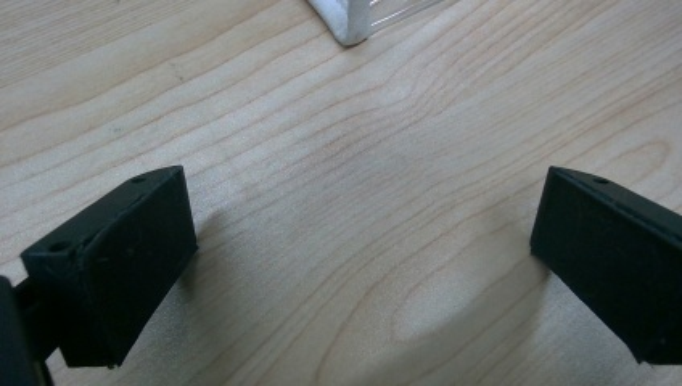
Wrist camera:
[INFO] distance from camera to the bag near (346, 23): 117mm.
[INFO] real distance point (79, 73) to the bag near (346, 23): 92mm.
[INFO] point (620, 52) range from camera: 123mm.
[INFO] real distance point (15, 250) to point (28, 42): 75mm.
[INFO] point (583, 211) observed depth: 70mm.
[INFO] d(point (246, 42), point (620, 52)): 132mm.
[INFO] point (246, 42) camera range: 122mm.
